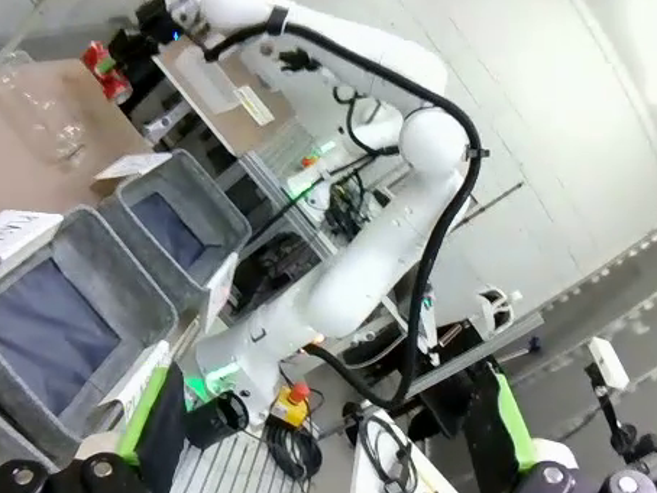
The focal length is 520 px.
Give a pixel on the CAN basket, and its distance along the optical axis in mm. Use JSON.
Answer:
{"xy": [204, 211], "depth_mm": 1046}

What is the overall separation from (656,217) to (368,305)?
3606mm

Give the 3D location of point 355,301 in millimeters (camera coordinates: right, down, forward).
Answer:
(47, 95, 911)

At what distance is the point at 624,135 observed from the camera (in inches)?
131.34

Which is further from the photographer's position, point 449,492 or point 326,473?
point 449,492

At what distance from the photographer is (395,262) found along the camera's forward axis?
898 millimetres

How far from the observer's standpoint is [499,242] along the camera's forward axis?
379.5 centimetres

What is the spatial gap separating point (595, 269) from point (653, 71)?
5.513 feet

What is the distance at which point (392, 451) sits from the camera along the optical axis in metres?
1.31

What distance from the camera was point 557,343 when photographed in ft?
11.78

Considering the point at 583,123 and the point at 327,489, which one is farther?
the point at 583,123

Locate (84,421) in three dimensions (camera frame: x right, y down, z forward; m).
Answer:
(-0.300, 0.218, 0.578)

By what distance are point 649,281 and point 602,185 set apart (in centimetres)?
77.9

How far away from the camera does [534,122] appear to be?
3429 millimetres

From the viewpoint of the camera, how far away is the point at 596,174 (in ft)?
11.42

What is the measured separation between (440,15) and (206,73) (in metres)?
1.94

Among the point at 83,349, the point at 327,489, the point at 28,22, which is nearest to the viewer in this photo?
the point at 83,349

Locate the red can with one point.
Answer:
(107,64)

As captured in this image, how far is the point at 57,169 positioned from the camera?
80.6 cm
